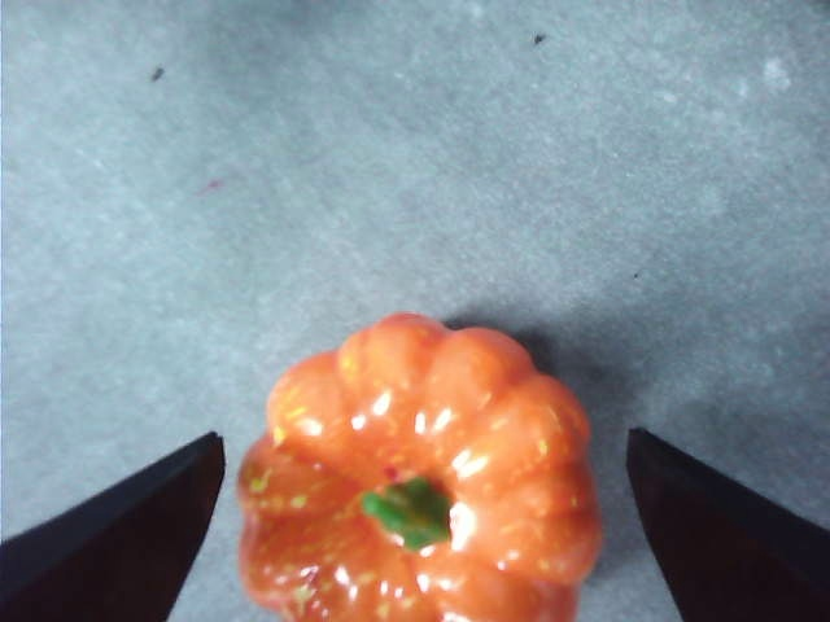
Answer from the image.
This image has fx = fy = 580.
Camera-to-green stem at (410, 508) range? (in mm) 109
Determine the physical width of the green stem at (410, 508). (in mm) 13
